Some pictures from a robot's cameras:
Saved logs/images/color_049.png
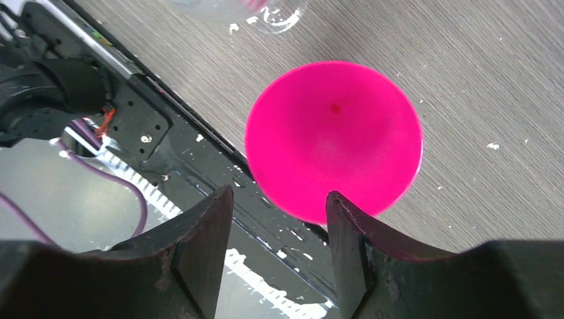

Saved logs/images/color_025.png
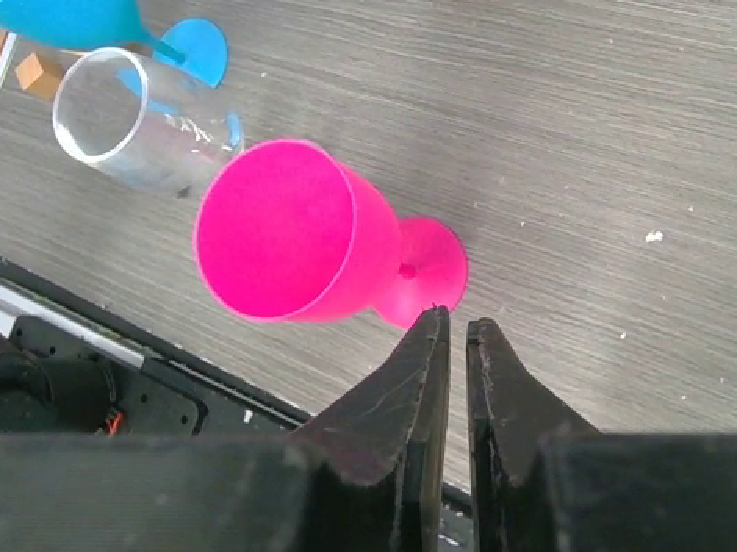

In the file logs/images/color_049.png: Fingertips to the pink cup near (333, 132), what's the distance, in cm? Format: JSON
{"result_cm": 4.7}

